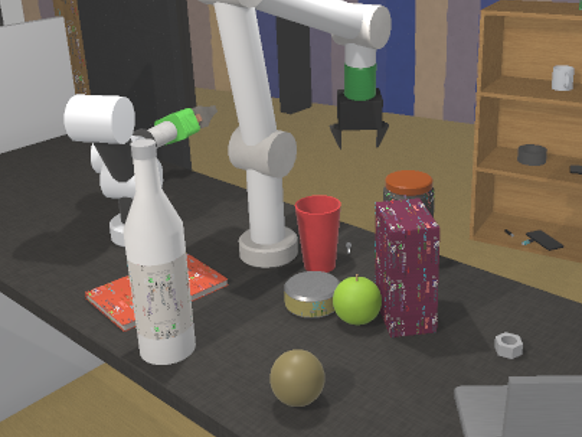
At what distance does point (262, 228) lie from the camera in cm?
119.9

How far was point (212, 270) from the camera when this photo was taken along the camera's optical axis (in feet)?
3.907

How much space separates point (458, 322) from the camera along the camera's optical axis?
1.043 meters

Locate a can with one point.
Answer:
(310, 294)

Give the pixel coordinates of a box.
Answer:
(406, 266)

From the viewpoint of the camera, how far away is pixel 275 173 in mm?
1145

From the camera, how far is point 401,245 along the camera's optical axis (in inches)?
37.68

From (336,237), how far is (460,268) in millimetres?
210

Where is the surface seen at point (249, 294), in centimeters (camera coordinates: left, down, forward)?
(6.3, 11.7, 113.8)

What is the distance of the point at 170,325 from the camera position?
0.967m

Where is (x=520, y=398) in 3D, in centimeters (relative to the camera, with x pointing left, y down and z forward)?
(-19.0, 14.8, 60.3)

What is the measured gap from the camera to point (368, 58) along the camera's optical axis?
127.4 centimetres

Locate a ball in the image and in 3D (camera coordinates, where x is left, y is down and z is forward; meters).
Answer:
[297, 378], at (-0.008, 0.186, 0.864)

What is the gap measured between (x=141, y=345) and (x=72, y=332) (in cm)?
15.6

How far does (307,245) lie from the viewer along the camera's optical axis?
116.7 cm

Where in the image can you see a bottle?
(157, 266)
